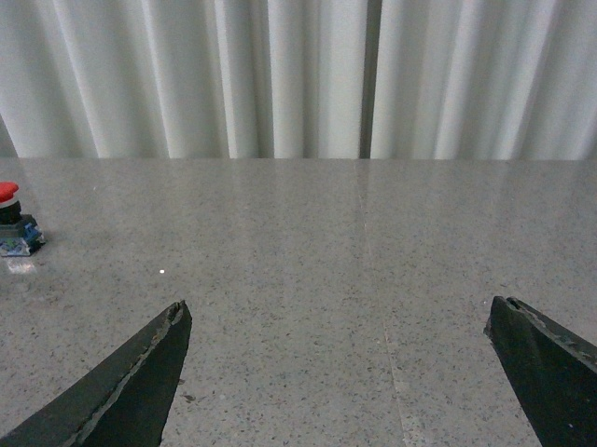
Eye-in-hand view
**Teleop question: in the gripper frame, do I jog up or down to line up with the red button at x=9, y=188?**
Down.

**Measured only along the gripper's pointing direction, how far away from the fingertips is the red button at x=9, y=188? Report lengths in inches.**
10.8 in.

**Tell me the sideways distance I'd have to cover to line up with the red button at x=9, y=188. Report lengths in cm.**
Left by 30.9 cm.

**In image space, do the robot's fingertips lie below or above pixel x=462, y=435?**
Above.

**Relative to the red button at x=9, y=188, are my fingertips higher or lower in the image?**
Lower.

